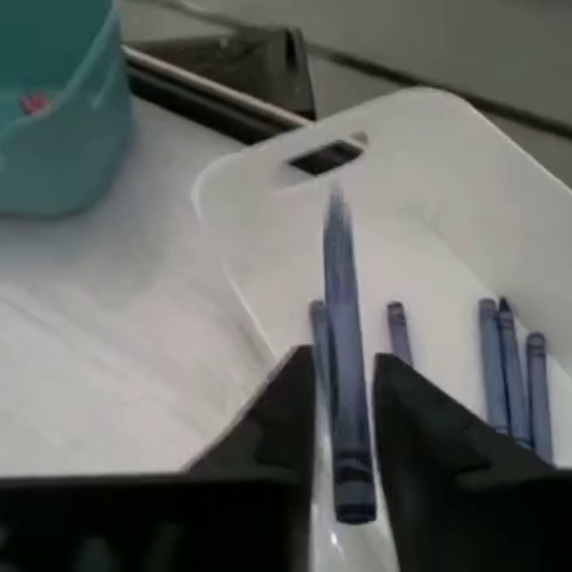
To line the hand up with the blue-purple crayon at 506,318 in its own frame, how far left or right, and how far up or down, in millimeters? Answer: Right 100 millimeters, down 54 millimeters.
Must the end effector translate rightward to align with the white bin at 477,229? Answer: Yes.
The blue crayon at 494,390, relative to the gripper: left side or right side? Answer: Right.
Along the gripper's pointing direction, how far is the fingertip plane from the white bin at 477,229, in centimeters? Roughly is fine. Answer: ~18 centimeters.
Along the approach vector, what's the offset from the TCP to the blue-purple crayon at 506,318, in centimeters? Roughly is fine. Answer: ~15 centimeters.
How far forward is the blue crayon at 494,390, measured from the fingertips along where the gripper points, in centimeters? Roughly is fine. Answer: ~12 centimeters.
